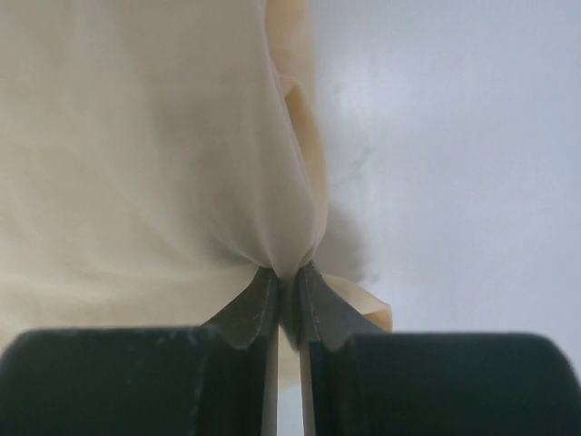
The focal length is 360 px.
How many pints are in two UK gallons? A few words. Sixteen UK pints
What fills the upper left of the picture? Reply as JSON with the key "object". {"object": "cloth"}
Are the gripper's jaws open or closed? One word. Closed
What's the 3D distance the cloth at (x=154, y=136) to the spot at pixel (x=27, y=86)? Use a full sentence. A string stretched from the cloth at (x=154, y=136) to the spot at pixel (x=27, y=86) would measure 5.0 centimeters.
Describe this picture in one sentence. A dark gripper pinches a cream-coloured piece of fabric above a pale, plain surface.
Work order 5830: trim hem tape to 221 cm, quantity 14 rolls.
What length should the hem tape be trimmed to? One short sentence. The hem tape should be trimmed to 221 cm.
